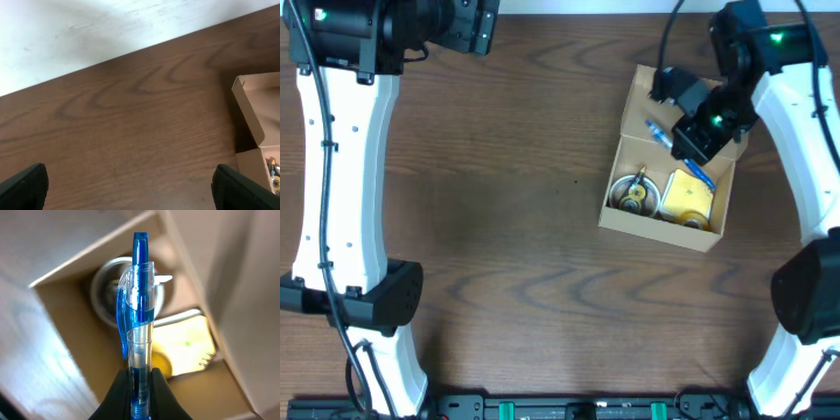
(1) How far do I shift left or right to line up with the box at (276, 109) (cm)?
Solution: 30.9 centimetres to the right
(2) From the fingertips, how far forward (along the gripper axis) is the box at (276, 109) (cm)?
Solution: Approx. 29.9 centimetres
